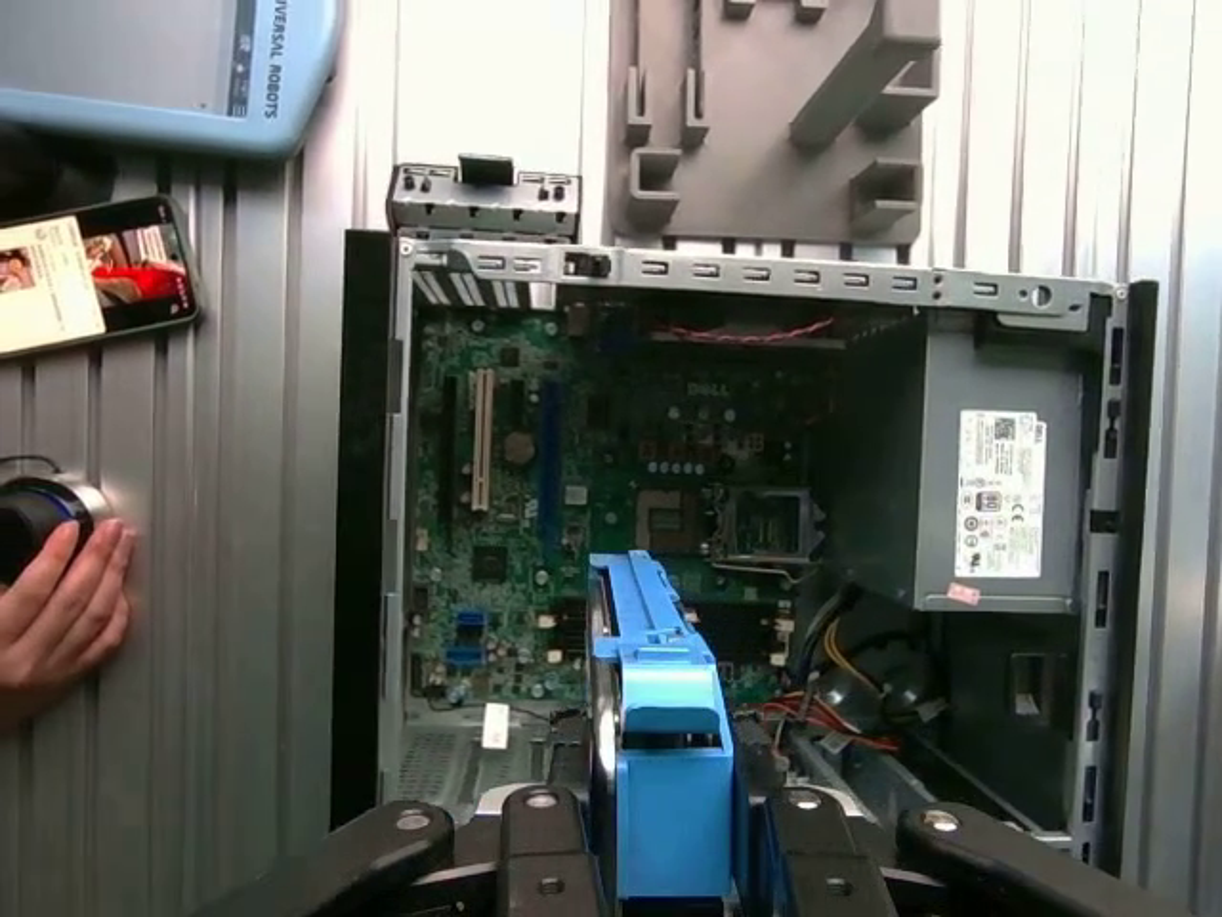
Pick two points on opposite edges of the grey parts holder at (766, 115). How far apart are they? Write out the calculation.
Physical size ≈ 20.3 cm
Edges: (609, 116), (918, 122)
Size in the image = √((918 − 609)² + (122 − 116)²) = 309 px
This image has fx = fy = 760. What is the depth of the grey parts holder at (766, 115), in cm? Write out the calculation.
Depth = focal length × physical size / size in the image = 760 × 20.3 / 309 = 49.9 cm
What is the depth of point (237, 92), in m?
0.439
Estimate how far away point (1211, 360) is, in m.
0.526
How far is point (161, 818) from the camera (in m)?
0.476
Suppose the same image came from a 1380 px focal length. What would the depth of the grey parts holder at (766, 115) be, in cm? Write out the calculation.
Depth = focal length × physical size / size in the image = 1380 × 20.3 / 309 = 90.7 cm
